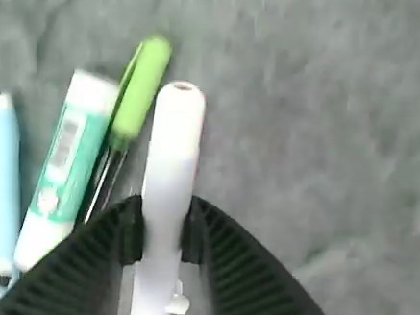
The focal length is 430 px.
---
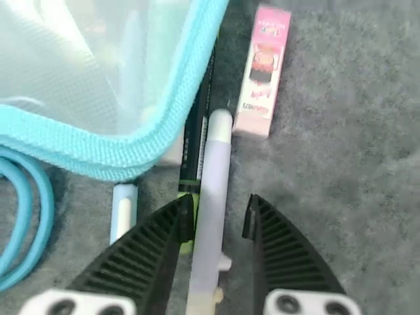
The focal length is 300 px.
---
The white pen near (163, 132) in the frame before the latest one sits 116mm from the camera.
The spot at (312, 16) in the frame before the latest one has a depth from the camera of 188mm.
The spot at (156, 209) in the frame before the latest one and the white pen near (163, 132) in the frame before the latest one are 25mm apart.
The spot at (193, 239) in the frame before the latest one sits 123mm from the camera.
